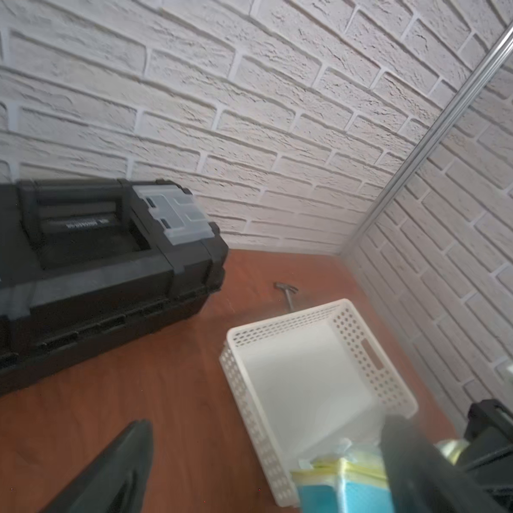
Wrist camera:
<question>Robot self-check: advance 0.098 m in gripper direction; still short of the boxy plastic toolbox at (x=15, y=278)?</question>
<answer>yes</answer>
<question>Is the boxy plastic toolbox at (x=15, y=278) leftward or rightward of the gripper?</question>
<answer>Left!</answer>
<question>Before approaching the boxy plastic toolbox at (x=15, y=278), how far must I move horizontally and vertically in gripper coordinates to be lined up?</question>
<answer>Left by 0.265 m, down by 0.059 m</answer>
